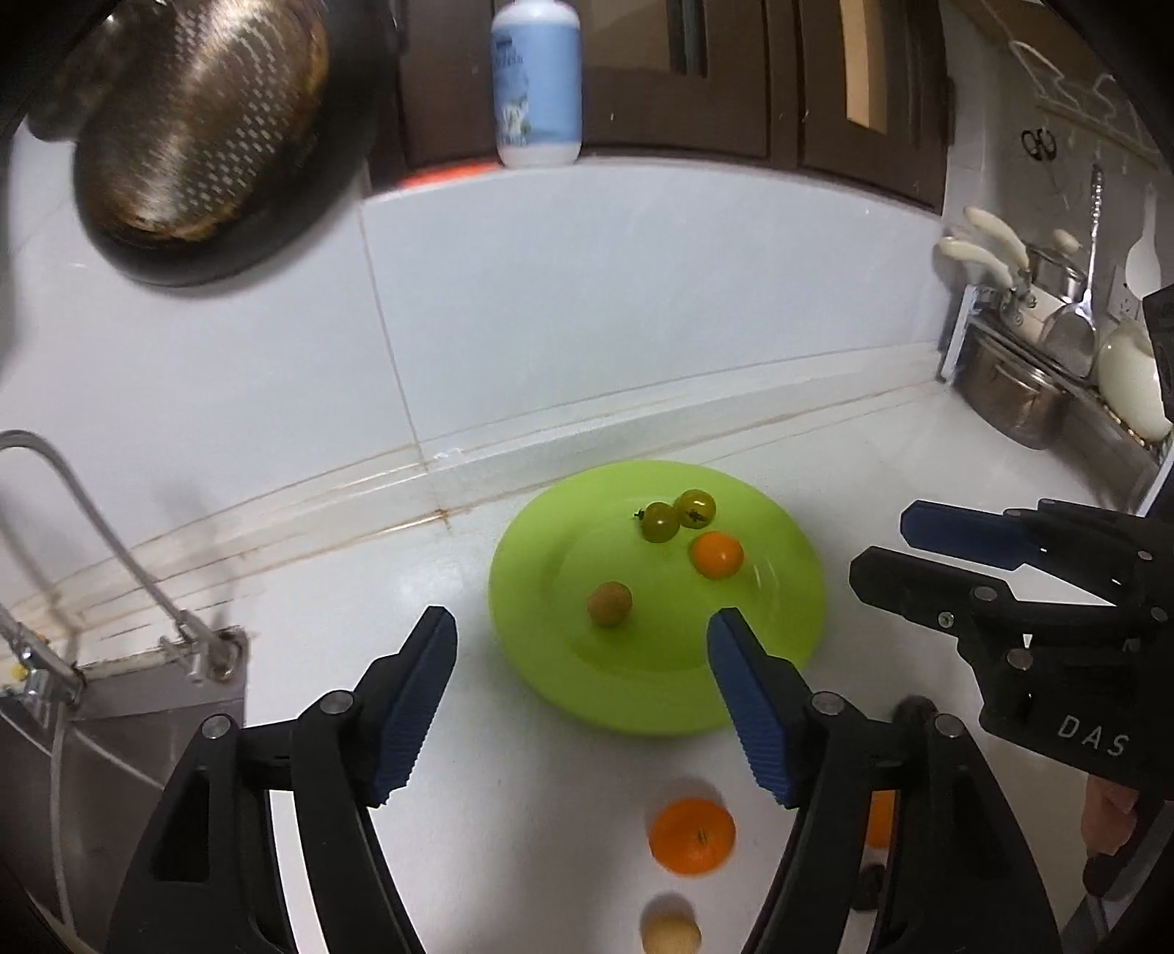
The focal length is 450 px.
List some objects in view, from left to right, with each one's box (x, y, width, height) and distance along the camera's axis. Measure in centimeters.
- green plate: [489, 461, 335, 274], 24.0 cm
- yellow round fruit: [587, 581, 45, 46], 25.8 cm
- green cherry tomato: [636, 502, 44, 41], 30.3 cm
- green cherry tomato: [675, 489, 41, 40], 30.9 cm
- yellow round fruit: [689, 531, 56, 49], 27.7 cm
- dark round fruit: [891, 695, 47, 34], 18.2 cm

